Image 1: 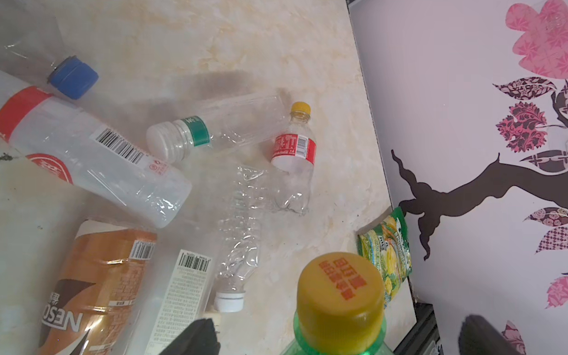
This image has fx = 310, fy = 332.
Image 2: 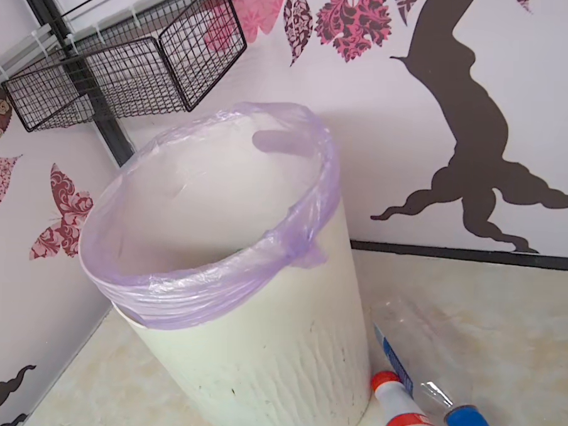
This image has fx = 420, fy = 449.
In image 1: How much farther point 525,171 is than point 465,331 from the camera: 16 inches.
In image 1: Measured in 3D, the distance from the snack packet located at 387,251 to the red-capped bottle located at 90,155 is 19 inches.
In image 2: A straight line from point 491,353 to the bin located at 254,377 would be 12 inches long.
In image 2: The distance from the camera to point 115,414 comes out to 23 inches.
